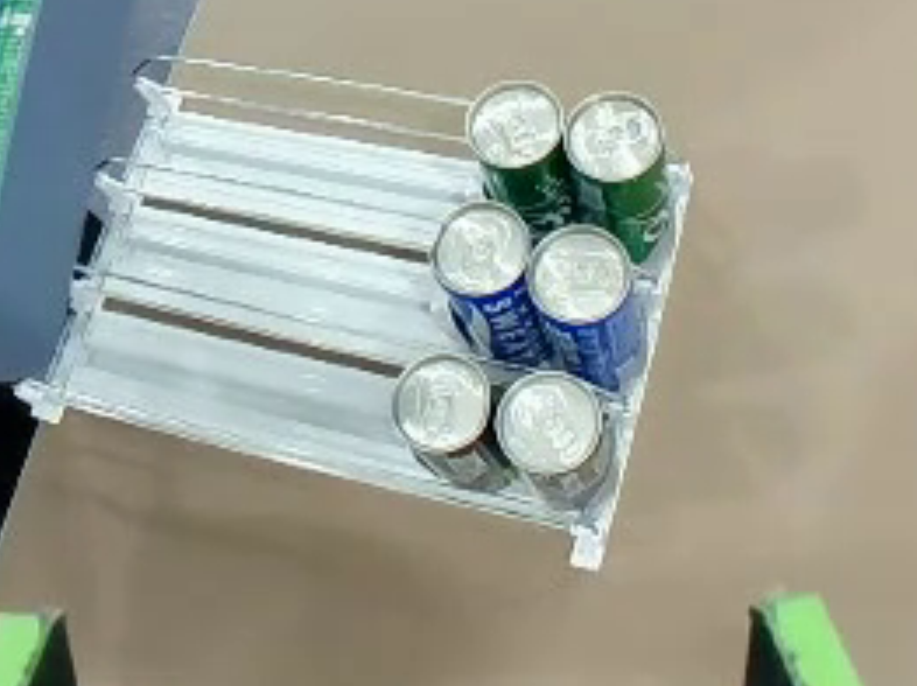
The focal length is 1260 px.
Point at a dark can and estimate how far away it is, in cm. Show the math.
Position in the image: (614, 138)
Endpoints: (578, 187), (664, 169)
Apparent size = sqrt((664 - 578)^2 + (187 - 169)^2) = 88 px
True size ≈ 4.5 cm
Distance from the camera = focal length * true size / apparent size = 1260 * 4.5 / 88 = 64.4 cm
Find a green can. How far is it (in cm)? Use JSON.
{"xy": [516, 124], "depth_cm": 65.3}
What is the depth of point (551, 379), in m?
0.610
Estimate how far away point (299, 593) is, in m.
0.721
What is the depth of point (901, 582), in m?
0.651
